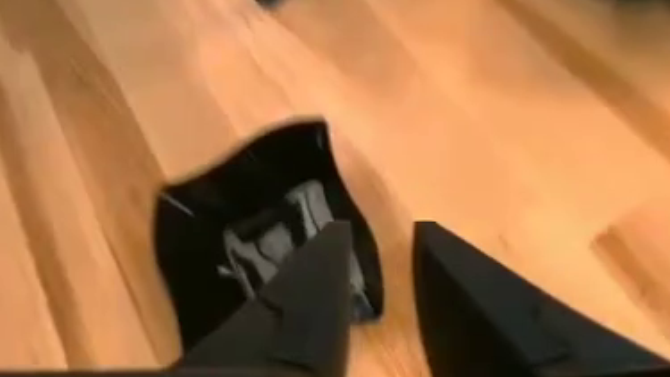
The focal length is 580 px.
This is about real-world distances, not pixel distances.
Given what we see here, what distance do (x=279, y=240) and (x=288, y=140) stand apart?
0.134 feet

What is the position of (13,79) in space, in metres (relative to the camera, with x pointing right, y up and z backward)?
(-0.201, 0.068, -0.356)

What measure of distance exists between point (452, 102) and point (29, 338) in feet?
0.780

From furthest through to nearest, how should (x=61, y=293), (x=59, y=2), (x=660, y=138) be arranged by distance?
(x=59, y=2) → (x=61, y=293) → (x=660, y=138)

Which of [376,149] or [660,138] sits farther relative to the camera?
[376,149]

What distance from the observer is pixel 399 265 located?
23.9 cm

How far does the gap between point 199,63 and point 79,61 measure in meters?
0.087

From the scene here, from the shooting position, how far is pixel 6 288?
0.310 meters

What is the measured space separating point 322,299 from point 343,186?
0.582 ft

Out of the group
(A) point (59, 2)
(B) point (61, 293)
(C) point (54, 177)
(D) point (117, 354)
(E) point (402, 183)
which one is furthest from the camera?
(A) point (59, 2)

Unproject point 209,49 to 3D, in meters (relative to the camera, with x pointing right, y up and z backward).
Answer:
(-0.067, 0.075, -0.306)

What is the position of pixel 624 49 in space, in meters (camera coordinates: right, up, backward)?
(0.116, 0.056, -0.229)

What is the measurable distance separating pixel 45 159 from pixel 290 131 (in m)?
0.167

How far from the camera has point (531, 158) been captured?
0.759 ft

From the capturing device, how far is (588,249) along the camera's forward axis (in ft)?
0.708

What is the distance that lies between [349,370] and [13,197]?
220 millimetres

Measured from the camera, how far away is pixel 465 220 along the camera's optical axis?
23.4cm

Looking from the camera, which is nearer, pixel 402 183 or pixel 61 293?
pixel 402 183

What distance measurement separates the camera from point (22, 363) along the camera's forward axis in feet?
0.963

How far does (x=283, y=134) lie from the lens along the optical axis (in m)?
0.241

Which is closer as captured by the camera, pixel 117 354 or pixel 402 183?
pixel 402 183

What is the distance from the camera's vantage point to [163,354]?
266 millimetres

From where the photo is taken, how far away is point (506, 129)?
0.781 ft
